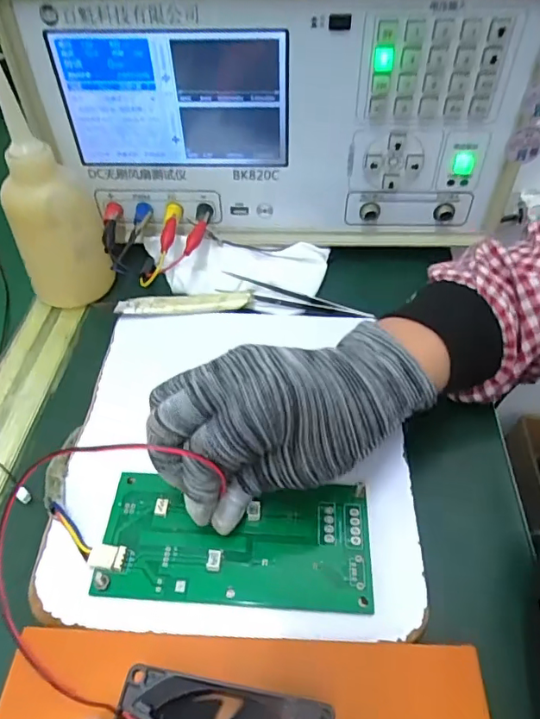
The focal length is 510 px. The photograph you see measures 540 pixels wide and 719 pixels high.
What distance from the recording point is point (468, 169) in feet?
1.237

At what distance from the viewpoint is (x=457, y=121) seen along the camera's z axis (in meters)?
0.350

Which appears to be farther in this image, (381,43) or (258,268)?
(258,268)

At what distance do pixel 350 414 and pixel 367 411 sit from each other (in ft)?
0.035

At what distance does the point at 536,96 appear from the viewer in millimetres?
328

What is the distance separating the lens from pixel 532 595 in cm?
23.2

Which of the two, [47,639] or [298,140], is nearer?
[47,639]

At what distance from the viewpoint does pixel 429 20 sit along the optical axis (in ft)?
1.011

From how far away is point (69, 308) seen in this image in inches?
15.69

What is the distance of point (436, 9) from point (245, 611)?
35.4 centimetres

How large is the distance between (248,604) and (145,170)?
316 millimetres

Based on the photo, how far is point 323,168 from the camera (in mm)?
416

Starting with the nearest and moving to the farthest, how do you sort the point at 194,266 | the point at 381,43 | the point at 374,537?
the point at 374,537 → the point at 381,43 → the point at 194,266

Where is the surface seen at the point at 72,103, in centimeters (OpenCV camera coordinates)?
(-14.0, -18.1, 35.9)

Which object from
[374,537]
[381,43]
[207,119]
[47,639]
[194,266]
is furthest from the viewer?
[194,266]

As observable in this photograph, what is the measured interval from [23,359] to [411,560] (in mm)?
287

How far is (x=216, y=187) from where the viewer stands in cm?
39.9

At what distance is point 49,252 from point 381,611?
12.42 inches

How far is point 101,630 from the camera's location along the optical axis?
232 mm

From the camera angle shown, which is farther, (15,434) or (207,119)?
(207,119)

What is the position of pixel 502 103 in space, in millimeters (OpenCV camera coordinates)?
(156, -172, 340)

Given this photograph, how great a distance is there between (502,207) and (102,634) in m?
0.392

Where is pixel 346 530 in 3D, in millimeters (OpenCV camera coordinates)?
(40, 89, 263)
